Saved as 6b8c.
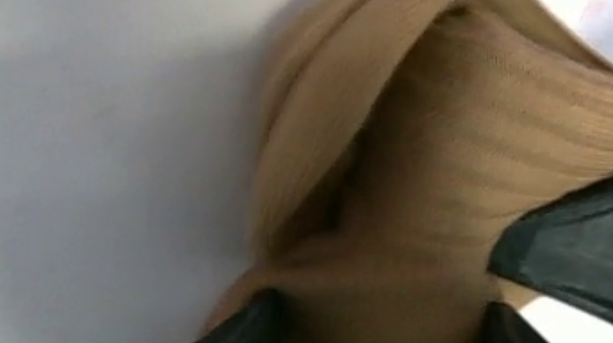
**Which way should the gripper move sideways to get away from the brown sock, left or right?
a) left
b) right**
a

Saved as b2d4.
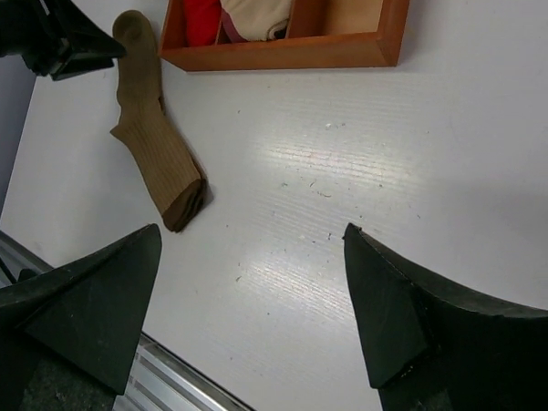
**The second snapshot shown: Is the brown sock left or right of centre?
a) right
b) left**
b

